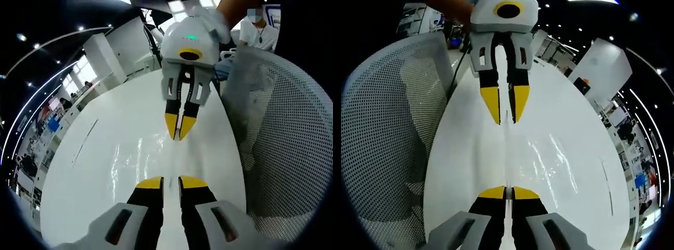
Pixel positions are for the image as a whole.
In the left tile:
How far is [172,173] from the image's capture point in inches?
7.86

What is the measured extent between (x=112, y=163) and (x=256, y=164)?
0.340 m

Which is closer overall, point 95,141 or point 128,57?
point 95,141

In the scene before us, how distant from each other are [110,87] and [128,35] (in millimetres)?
2355

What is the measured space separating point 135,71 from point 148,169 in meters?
4.900

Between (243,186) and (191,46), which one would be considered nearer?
(191,46)

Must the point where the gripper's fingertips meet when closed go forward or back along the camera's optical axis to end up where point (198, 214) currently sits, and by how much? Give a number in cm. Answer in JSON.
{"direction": "back", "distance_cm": 7.8}

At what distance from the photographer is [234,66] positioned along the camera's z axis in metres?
0.212

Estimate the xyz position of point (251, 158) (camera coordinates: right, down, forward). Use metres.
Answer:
(0.156, 0.063, 0.158)

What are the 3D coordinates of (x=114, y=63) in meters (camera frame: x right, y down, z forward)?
(-2.042, -2.300, 3.260)

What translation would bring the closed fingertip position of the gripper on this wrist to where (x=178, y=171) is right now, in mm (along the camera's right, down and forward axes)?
(20, 39, 74)

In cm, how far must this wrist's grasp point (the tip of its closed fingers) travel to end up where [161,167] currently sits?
9.9

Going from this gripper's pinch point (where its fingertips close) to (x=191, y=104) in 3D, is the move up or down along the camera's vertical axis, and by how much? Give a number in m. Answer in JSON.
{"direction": "up", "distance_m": 0.086}

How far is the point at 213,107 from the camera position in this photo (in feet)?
0.915

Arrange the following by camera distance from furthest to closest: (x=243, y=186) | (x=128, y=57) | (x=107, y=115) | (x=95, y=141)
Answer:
(x=128, y=57)
(x=107, y=115)
(x=95, y=141)
(x=243, y=186)

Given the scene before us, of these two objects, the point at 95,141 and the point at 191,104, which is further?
the point at 95,141

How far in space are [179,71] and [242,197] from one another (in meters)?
0.233

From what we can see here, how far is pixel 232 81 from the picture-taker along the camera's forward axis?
23.2 cm

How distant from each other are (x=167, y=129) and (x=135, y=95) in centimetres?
33.4

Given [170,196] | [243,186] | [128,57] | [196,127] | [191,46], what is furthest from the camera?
[128,57]

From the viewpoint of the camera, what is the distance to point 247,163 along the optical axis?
0.164 metres

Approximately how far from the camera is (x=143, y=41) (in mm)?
3268

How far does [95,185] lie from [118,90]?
0.687 metres

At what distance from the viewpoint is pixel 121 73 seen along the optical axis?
3.626 metres

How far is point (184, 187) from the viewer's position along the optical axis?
0.085 meters

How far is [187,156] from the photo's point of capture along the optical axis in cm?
21.3

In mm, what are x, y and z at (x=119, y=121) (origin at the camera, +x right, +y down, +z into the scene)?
(-197, -14, 406)
